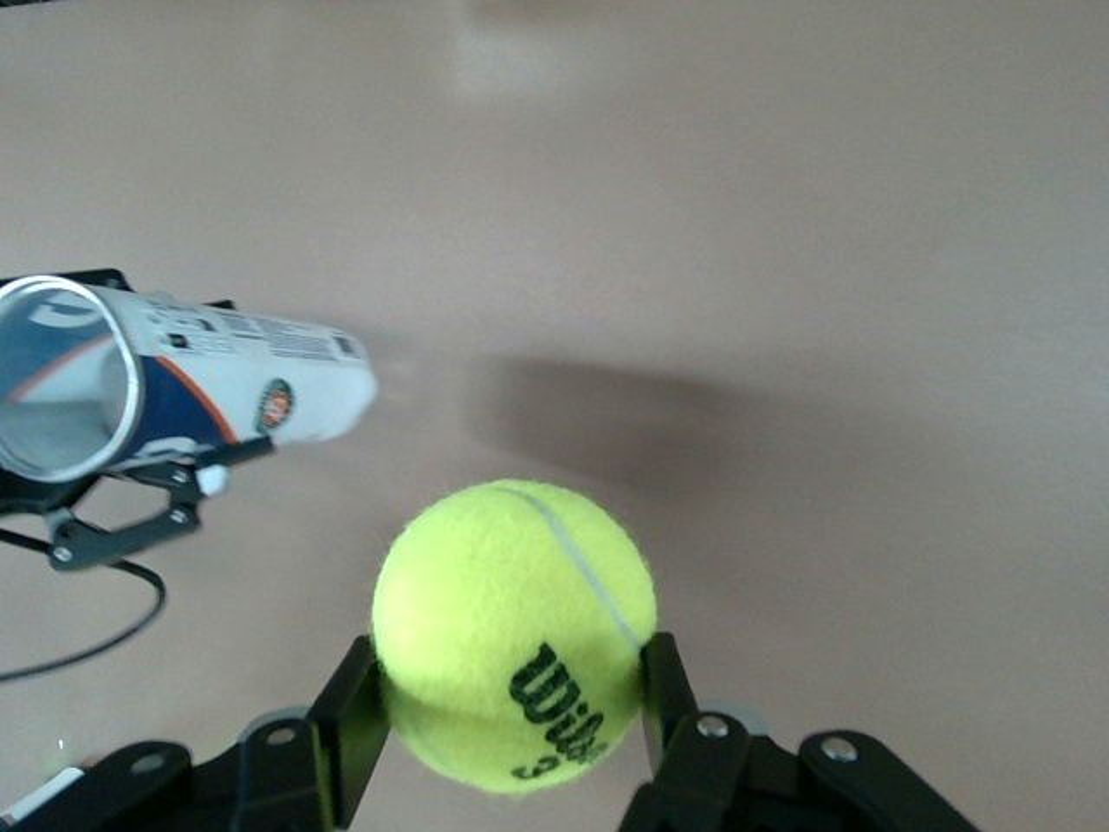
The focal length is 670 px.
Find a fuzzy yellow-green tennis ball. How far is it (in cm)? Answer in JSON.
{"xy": [513, 614], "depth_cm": 12.2}
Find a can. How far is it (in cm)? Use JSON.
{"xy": [179, 380], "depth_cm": 25.9}
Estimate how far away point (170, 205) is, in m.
0.69
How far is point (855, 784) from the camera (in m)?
0.10
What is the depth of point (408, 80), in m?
0.53
